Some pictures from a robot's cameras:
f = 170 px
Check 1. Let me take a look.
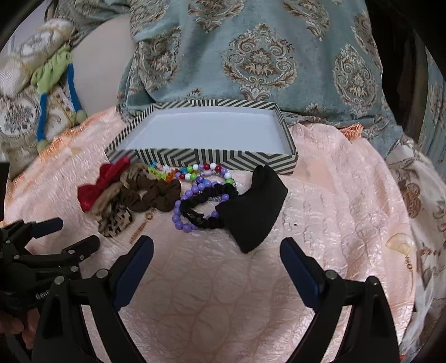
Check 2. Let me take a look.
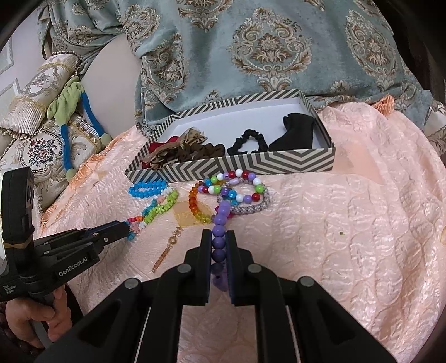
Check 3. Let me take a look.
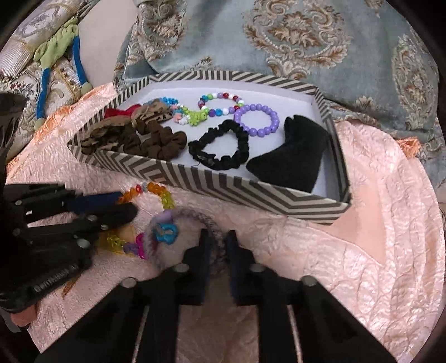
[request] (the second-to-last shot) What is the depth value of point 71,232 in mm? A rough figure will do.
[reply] 152 mm
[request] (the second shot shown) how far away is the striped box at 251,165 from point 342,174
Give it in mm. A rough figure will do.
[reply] 117 mm
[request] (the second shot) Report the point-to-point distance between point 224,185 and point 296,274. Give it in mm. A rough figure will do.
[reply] 131 mm
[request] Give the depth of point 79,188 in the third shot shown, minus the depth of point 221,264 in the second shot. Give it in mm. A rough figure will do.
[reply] 48 mm
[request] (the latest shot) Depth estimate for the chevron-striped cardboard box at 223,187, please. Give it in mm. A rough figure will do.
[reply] 123 mm
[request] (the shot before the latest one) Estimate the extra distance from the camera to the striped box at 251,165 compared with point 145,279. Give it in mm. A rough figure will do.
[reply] 55 mm
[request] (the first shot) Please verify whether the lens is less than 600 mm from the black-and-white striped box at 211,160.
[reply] yep
